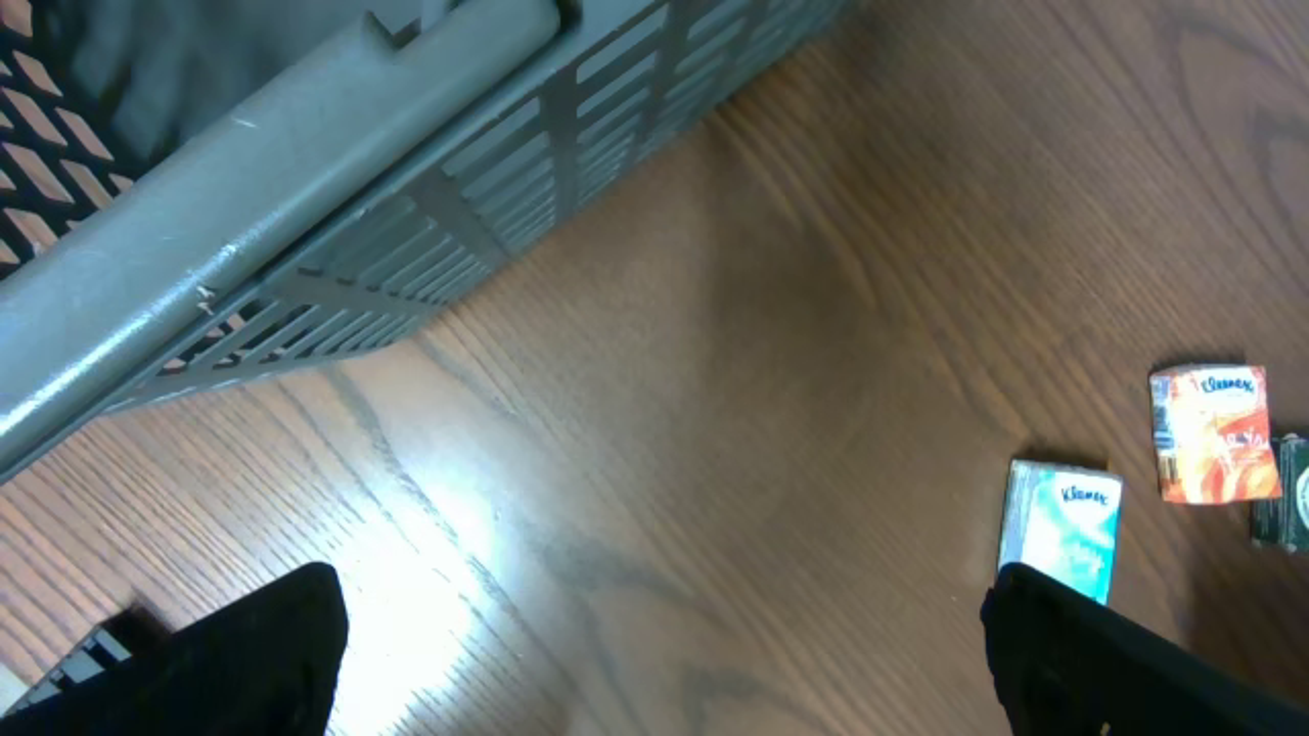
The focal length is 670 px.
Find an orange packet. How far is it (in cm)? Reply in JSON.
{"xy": [1211, 397], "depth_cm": 35.5}
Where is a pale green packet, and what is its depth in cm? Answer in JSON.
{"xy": [1060, 499], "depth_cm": 34.4}
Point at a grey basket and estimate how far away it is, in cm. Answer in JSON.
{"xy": [375, 162], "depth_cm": 11.3}
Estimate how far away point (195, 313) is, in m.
0.11
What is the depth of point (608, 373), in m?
0.35
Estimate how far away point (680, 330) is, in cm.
35.9
